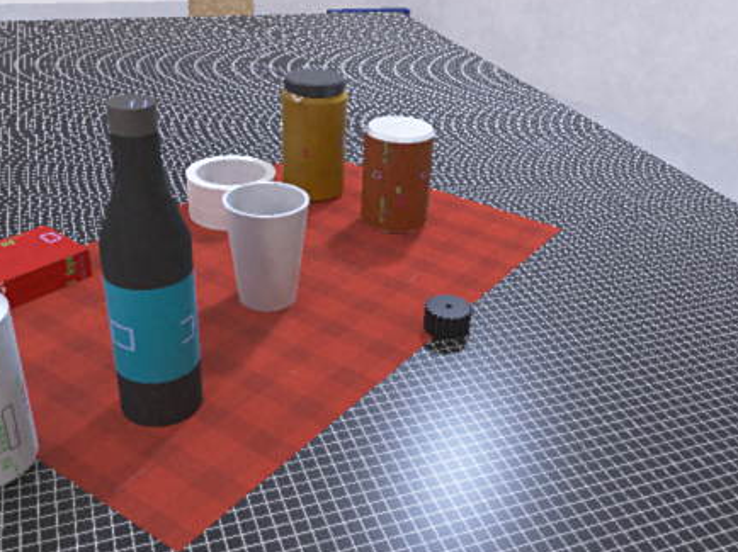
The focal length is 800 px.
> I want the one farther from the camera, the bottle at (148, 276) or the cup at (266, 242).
The cup lies farther out.
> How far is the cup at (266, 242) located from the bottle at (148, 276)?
The distance is about 171 millimetres.
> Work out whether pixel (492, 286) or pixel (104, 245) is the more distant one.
Pixel (492, 286), by depth.
